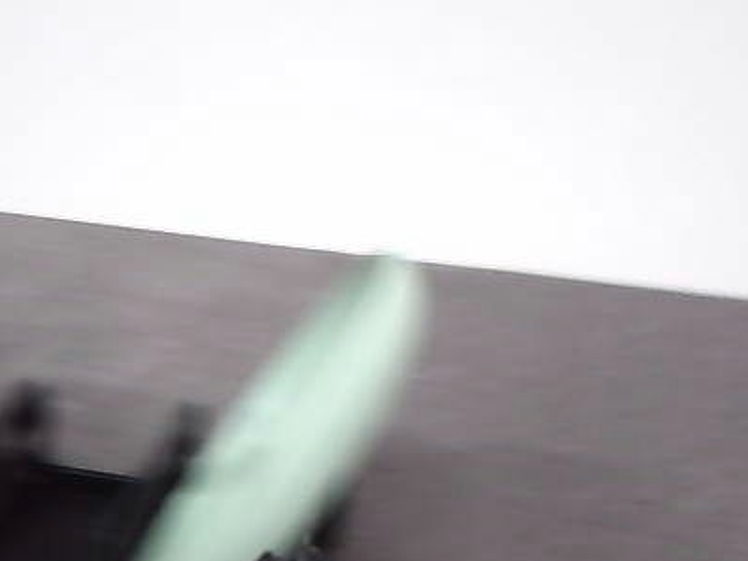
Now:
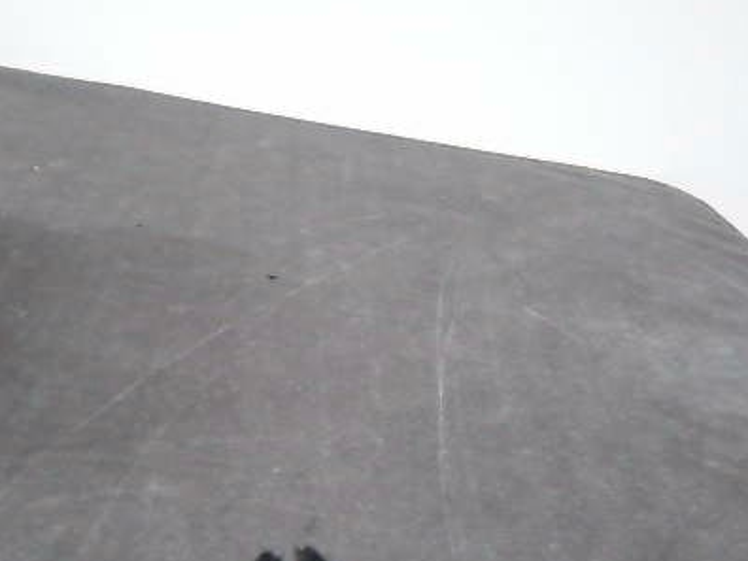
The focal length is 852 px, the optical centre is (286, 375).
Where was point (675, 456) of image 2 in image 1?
out of view
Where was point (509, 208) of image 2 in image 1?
out of view
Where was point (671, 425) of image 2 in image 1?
out of view
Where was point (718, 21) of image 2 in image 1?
out of view
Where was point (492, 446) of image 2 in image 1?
out of view
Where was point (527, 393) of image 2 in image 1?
out of view
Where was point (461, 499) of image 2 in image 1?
out of view
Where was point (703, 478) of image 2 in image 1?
out of view
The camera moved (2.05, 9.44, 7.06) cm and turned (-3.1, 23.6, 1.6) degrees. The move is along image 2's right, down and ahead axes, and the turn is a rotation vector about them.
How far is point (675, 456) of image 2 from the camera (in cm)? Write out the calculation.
Match in image 1: out of view, so can't triangulate
Depth: about 38.4 cm
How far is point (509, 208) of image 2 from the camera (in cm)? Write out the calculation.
Match in image 1: out of view, so can't triangulate
Depth: about 61.8 cm
